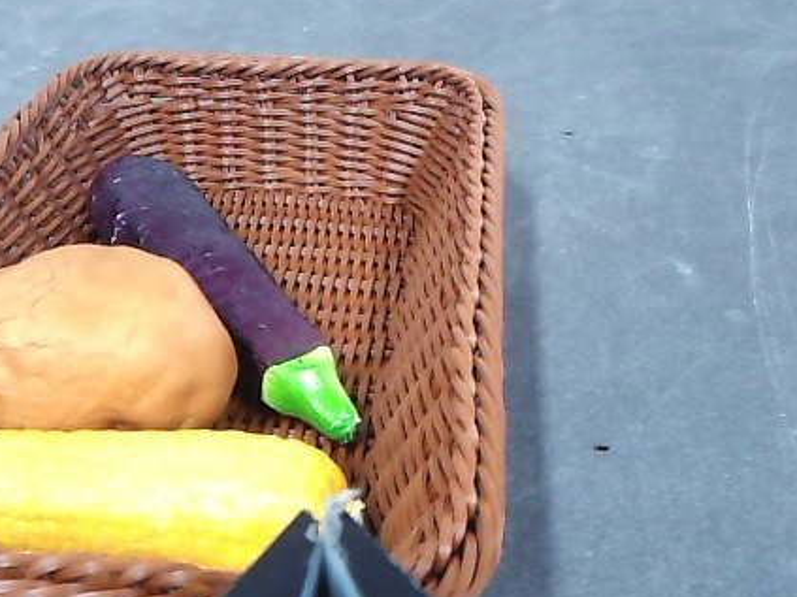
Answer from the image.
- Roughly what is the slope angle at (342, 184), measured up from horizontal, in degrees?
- 71°
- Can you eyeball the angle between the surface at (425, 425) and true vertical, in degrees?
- 21°
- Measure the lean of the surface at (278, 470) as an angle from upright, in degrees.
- 81°
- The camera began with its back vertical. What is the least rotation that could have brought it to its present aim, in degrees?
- 36°
